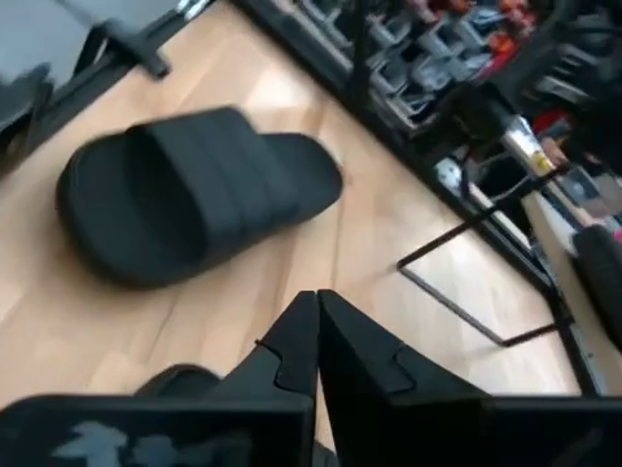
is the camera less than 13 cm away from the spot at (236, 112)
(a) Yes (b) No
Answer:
(b)
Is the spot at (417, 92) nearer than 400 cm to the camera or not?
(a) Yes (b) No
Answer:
(a)
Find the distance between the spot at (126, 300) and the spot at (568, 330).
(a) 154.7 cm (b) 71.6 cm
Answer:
(b)
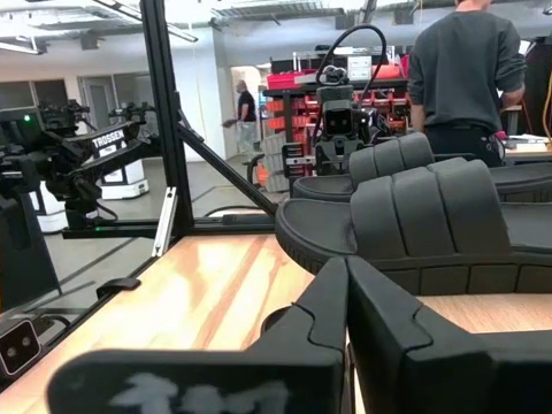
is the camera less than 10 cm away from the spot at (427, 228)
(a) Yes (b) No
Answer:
(b)
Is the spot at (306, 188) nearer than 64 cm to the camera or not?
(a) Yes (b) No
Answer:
(a)
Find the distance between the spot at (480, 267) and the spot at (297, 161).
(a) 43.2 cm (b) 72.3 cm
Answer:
(a)
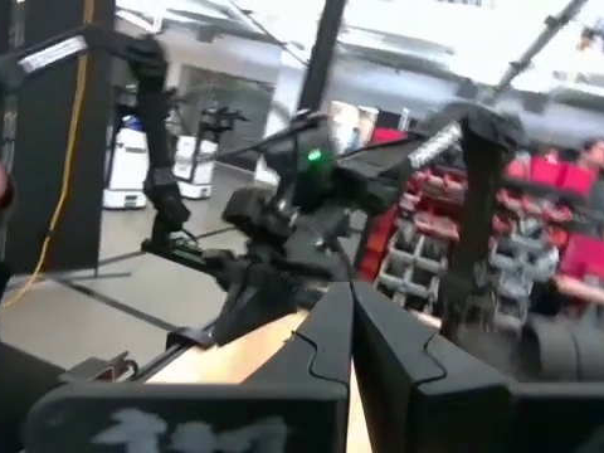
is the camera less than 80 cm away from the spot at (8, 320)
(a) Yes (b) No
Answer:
(b)
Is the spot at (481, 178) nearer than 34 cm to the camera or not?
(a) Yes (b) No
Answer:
(b)
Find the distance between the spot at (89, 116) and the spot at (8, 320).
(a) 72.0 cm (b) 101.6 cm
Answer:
(b)
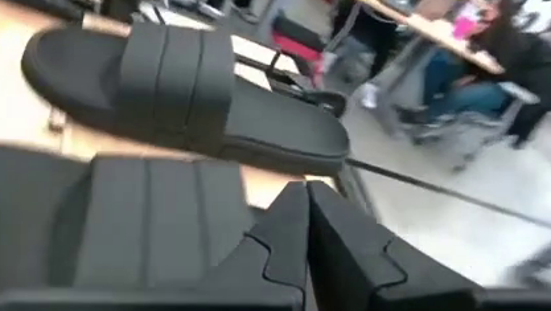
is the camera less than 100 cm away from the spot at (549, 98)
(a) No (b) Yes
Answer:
(a)
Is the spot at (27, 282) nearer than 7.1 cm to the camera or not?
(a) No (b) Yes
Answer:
(a)
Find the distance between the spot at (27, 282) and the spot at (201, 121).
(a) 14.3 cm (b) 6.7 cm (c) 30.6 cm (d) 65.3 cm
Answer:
(a)
